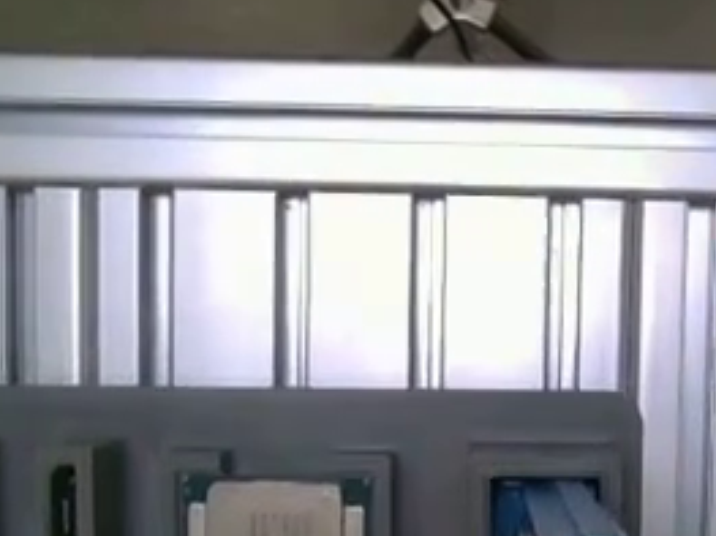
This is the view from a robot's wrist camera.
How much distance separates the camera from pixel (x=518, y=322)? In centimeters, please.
approx. 31.0 cm
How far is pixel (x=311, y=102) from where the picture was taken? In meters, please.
approx. 0.322 m
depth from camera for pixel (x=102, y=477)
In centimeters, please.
approx. 29.7 cm
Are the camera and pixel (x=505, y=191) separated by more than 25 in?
no
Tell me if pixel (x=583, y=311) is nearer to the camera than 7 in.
no
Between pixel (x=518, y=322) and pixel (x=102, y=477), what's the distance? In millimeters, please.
approx. 122 mm
